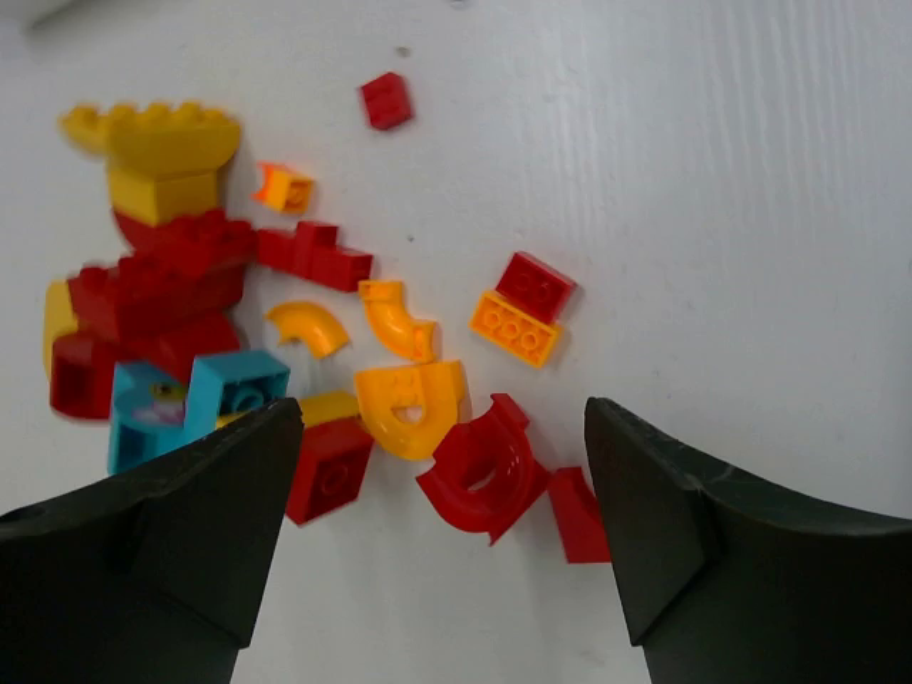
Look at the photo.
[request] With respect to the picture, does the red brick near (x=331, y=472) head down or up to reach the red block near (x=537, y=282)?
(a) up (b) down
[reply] (a) up
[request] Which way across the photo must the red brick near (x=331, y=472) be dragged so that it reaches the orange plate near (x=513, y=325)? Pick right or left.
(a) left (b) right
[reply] (b) right
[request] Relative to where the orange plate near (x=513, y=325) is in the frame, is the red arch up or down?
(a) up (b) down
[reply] (b) down
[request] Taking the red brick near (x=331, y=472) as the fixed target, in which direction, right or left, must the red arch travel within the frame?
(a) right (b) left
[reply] (b) left
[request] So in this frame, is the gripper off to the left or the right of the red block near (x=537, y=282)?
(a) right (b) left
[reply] (b) left
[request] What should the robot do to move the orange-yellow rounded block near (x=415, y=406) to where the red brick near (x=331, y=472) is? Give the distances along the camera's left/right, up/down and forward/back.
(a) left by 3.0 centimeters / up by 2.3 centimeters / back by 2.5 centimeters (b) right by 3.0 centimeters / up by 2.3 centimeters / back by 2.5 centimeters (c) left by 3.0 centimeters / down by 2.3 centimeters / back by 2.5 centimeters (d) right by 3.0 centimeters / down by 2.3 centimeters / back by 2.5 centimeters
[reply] (c) left by 3.0 centimeters / down by 2.3 centimeters / back by 2.5 centimeters
